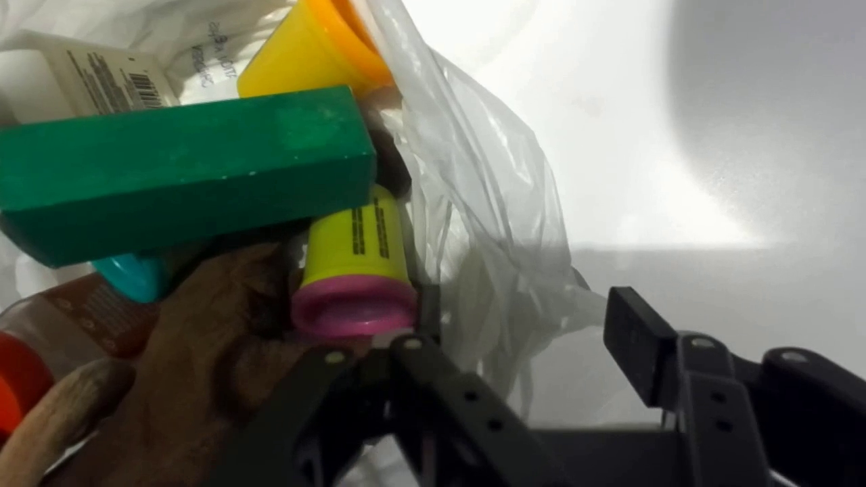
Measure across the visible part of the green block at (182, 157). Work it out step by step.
Real span: about 4.5 cm
Edge pixels: (176, 107), (193, 239)
Apparent span = sqrt((193 - 176)^2 + (239 - 107)^2) = 133 px
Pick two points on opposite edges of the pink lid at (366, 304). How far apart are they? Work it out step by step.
Real span: about 4.8 cm
Edge pixels: (292, 308), (416, 302)
Apparent span = sqrt((416 - 292)^2 + (308 - 302)^2) = 124 px
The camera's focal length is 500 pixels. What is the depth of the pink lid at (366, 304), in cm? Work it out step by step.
Depth = focal length * real span / apparent span = 500 * 4.8 / 124 = 19.4 cm
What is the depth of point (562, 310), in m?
0.228
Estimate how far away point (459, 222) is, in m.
0.225
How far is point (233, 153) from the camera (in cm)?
16.2
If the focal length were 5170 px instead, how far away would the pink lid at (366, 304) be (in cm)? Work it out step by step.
Depth = focal length * real span / apparent span = 5170 * 4.8 / 124 = 200.1 cm
